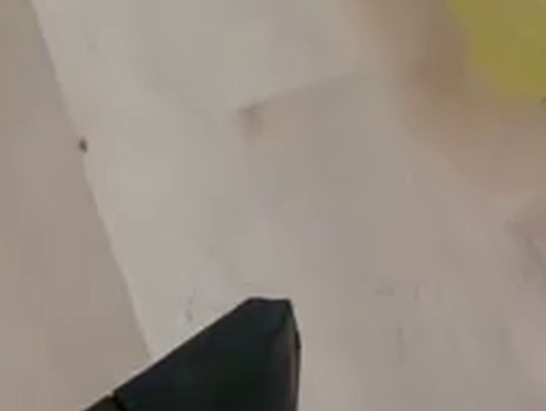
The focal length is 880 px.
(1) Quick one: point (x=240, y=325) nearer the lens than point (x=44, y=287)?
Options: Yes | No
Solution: Yes
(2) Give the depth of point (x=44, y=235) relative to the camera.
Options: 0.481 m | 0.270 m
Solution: 0.270 m
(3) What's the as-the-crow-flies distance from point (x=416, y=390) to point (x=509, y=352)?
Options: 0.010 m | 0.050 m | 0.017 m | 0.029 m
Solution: 0.029 m
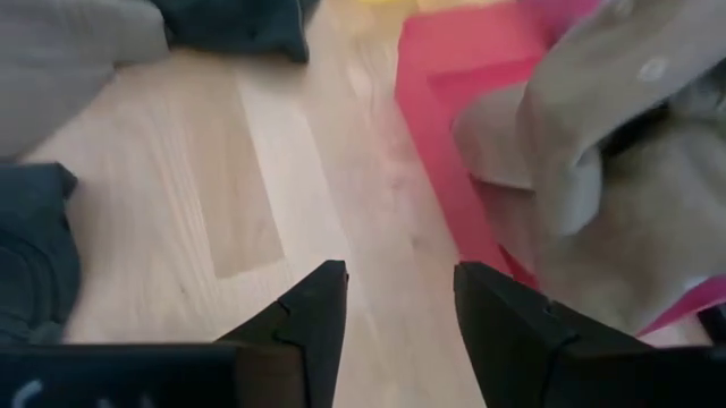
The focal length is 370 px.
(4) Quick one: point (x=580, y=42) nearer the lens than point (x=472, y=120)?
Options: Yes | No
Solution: Yes
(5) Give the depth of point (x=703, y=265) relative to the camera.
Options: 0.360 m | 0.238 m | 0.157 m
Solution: 0.157 m
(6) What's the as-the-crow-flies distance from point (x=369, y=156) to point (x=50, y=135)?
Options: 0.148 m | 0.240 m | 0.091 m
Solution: 0.240 m
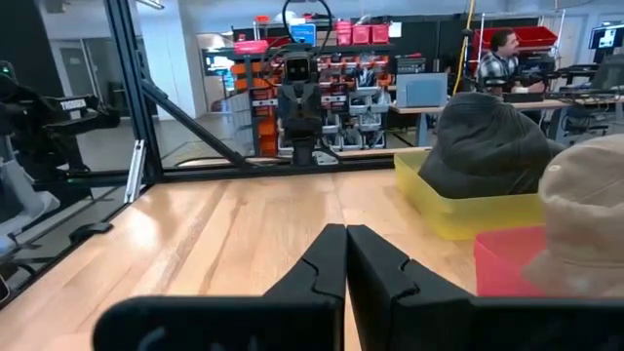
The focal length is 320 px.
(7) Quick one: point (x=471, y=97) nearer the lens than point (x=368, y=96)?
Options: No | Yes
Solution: Yes
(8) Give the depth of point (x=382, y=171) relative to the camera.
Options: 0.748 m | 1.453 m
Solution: 0.748 m
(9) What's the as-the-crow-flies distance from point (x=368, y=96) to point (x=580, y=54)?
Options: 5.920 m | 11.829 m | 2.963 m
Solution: 2.963 m
